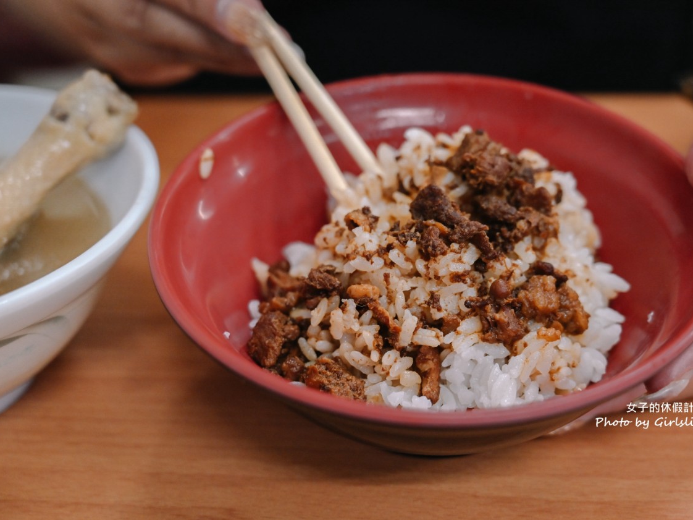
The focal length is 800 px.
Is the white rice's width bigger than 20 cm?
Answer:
No.
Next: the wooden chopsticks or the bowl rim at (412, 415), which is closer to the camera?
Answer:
The bowl rim.
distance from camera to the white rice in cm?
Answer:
~18.5 cm.
